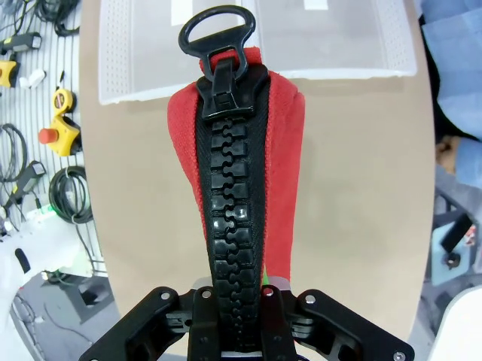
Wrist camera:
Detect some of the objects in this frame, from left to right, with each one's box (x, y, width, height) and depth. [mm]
coiled black cable: [0, 123, 28, 61]; 644 mm
coiled black cable: [49, 166, 44, 58]; 587 mm
yellow tape measure: [53, 88, 22, 28]; 538 mm

